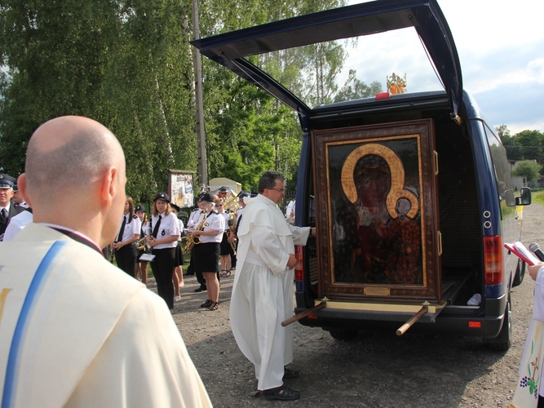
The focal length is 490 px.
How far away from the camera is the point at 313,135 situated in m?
4.91

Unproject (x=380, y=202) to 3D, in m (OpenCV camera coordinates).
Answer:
(1.06, -0.01, 4.76)

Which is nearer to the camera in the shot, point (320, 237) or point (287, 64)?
point (320, 237)

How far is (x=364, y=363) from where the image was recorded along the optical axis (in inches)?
207

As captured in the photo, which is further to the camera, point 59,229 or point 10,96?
point 10,96

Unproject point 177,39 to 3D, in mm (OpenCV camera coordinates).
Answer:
(-3601, -6256, 18528)

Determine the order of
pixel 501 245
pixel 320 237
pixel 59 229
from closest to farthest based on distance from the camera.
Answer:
pixel 59 229 < pixel 501 245 < pixel 320 237

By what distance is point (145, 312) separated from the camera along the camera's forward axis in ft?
3.60

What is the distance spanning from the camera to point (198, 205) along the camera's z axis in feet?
31.6

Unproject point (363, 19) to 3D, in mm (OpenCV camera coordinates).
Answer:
(624, -1256, 3314)

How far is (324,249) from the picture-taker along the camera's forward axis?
4961 millimetres

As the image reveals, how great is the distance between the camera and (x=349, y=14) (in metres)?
3.29

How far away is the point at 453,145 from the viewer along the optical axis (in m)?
6.79

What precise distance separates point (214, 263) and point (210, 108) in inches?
520

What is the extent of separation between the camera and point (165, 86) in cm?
1864

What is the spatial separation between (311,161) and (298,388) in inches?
89.7

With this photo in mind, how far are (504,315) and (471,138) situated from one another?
68.4 inches

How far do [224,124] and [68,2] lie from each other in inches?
346

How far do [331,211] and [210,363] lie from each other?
2.21 m

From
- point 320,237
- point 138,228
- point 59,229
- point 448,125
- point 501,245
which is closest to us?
point 59,229

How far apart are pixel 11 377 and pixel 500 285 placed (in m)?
4.10

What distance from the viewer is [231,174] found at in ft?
83.4

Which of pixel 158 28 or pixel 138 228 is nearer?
pixel 138 228
